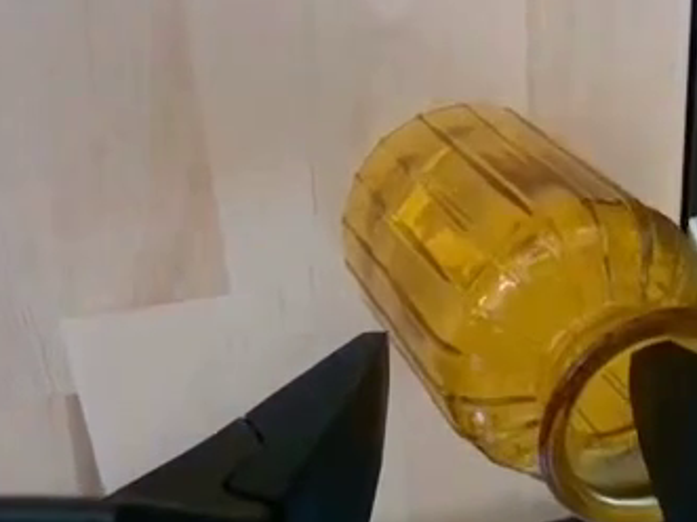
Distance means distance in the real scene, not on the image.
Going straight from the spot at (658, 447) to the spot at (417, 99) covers 12 cm.
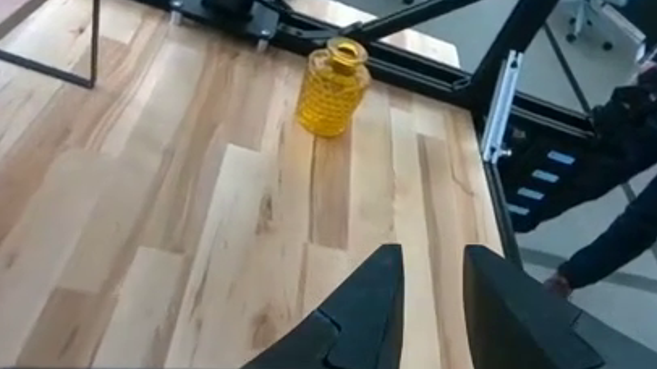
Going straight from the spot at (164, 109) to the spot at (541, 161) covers 56 cm.
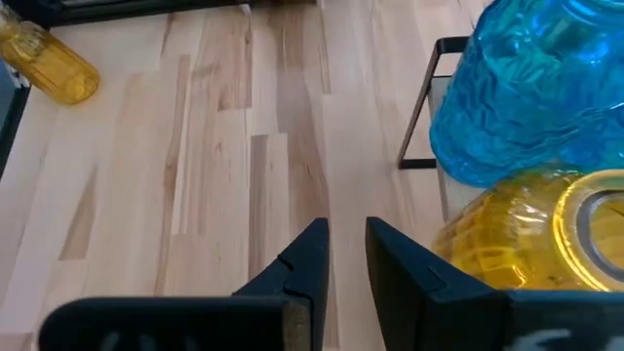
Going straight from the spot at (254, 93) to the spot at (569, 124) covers 34 cm.
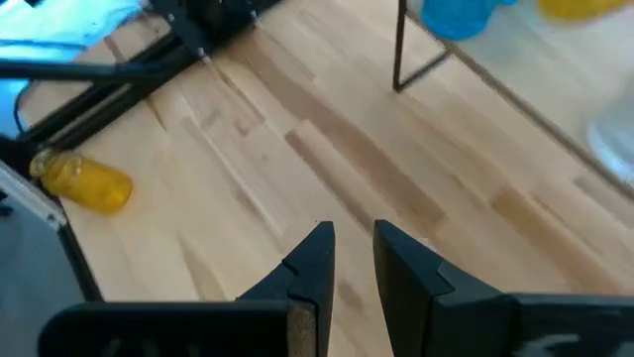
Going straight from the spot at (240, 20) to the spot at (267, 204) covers 32 cm.
